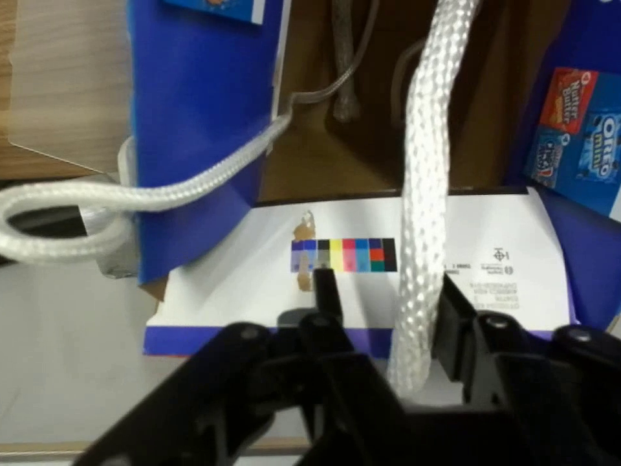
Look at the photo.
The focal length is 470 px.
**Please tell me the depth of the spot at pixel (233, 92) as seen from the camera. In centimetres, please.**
Judging by eye, the spot at pixel (233, 92) is 15.5 centimetres from the camera.

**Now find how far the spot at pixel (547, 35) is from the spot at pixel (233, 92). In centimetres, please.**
The spot at pixel (547, 35) lies at a distance from the spot at pixel (233, 92) of about 14.1 centimetres.

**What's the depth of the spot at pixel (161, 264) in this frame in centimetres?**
Seen from the camera, the spot at pixel (161, 264) lies at a depth of 14.5 centimetres.

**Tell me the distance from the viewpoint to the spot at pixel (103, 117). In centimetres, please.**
The spot at pixel (103, 117) is at a depth of 34.8 centimetres.

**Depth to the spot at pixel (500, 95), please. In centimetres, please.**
From where the picture was taken, the spot at pixel (500, 95) is about 29.9 centimetres away.

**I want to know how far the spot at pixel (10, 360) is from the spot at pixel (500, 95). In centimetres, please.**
The Euclidean distance from the spot at pixel (10, 360) to the spot at pixel (500, 95) measures 31.4 centimetres.

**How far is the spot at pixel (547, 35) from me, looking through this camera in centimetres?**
The picture puts the spot at pixel (547, 35) at a depth of 20.6 centimetres.

